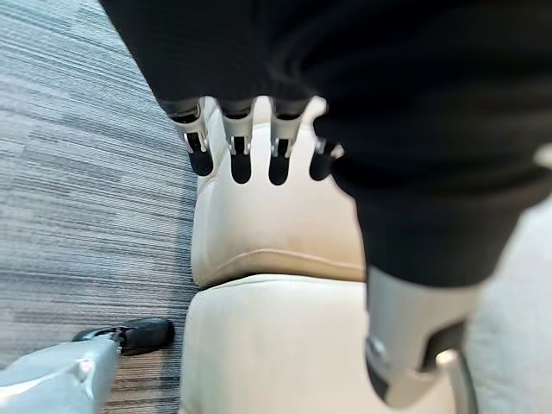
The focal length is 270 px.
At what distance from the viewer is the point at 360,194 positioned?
67mm

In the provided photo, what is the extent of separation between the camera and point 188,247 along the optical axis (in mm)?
665

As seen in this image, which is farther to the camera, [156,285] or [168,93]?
[156,285]

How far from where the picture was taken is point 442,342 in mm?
82

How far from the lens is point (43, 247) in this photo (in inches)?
21.69

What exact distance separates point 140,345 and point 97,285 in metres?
0.16

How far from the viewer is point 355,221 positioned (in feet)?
1.14

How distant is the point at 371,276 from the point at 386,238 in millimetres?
18

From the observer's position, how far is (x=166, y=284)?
62.5 cm

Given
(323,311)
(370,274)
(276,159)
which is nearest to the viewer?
(370,274)

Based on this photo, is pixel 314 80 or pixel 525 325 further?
pixel 525 325

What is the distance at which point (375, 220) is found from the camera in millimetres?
67

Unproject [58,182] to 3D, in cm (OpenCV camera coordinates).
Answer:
(-48.5, -8.9, 59.2)

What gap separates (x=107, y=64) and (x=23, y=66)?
179 millimetres

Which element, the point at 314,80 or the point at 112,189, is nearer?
the point at 314,80

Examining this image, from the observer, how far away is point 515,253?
1.153ft

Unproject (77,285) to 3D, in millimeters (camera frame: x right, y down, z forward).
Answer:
(-417, 128, 557)

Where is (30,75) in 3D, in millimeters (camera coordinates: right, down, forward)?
(-591, -350, 634)

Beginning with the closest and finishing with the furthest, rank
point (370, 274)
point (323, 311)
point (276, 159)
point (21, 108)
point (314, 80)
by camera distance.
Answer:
point (314, 80)
point (370, 274)
point (276, 159)
point (323, 311)
point (21, 108)

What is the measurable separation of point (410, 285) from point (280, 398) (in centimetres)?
25.4

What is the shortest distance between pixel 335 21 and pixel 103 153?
74.8cm

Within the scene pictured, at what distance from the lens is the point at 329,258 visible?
33.0 cm

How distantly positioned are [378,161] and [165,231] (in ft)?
2.18
